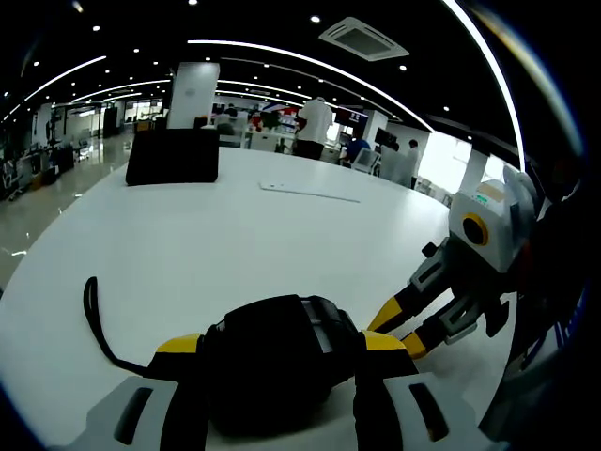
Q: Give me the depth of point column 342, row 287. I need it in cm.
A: 23.4
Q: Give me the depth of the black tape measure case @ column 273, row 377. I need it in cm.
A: 6.7
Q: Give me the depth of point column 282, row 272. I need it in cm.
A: 23.4
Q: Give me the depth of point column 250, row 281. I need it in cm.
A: 21.0
